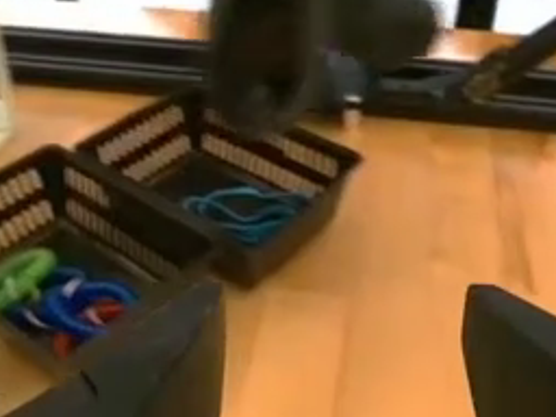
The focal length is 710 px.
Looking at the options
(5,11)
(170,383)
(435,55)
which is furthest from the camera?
(5,11)

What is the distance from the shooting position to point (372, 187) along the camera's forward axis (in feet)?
1.668

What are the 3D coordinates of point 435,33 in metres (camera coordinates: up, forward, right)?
(0.079, 0.314, 0.071)

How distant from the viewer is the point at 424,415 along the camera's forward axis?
361 millimetres

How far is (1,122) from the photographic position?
1.794 ft

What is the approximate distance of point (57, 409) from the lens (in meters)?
0.066

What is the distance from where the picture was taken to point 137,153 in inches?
19.32

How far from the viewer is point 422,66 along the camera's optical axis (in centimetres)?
60.6

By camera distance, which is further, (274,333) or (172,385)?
(274,333)

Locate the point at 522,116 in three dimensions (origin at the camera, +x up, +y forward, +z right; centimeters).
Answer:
(7.4, 56.1, 19.6)

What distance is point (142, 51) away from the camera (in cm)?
65.2

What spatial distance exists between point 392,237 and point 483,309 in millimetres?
371

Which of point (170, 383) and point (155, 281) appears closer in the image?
point (170, 383)

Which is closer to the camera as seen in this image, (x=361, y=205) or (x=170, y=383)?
(x=170, y=383)

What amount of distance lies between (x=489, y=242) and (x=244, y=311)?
170 mm

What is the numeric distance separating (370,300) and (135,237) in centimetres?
14.8

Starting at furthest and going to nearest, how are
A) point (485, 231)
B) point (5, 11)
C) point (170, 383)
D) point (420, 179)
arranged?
point (5, 11) → point (420, 179) → point (485, 231) → point (170, 383)

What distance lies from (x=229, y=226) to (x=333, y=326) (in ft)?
0.335

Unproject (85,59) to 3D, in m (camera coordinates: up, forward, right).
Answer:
(0.137, 0.645, -0.177)

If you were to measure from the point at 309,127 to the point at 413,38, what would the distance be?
0.869 feet

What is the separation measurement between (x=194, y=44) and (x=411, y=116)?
21.9 centimetres

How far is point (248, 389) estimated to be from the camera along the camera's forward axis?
37.4 centimetres

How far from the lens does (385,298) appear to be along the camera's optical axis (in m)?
0.425
